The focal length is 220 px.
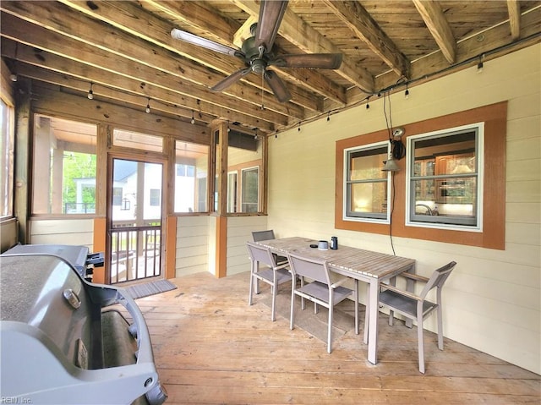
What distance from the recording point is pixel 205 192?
14.7 ft

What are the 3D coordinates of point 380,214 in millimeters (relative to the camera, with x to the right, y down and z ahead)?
(1495, 160, 2994)

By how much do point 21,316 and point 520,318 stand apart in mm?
3317

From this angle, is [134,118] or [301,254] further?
[134,118]

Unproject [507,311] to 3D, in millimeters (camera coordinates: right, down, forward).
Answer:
(2164, 995, 2016)

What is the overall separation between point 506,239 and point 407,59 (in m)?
2.20

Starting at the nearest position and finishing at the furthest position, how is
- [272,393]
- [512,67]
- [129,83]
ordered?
[272,393]
[512,67]
[129,83]

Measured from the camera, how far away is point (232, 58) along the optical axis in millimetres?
2549

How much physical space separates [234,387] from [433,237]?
8.11ft

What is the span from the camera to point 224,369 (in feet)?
6.23

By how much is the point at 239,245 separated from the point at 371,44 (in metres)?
3.65

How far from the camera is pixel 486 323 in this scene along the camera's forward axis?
83.7 inches

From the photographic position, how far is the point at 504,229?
2.03 m

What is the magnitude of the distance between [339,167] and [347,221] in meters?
0.85

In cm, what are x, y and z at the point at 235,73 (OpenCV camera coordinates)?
(-31, -114, 196)

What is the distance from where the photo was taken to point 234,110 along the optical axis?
3.58 m

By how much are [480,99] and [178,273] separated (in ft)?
15.8

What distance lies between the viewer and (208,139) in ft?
14.5

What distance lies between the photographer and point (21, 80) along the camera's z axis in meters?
2.73

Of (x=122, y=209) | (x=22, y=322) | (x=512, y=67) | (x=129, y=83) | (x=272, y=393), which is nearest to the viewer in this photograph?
(x=22, y=322)

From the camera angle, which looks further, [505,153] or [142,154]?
[142,154]

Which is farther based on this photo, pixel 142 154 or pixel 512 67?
pixel 142 154

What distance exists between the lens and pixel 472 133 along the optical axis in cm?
228
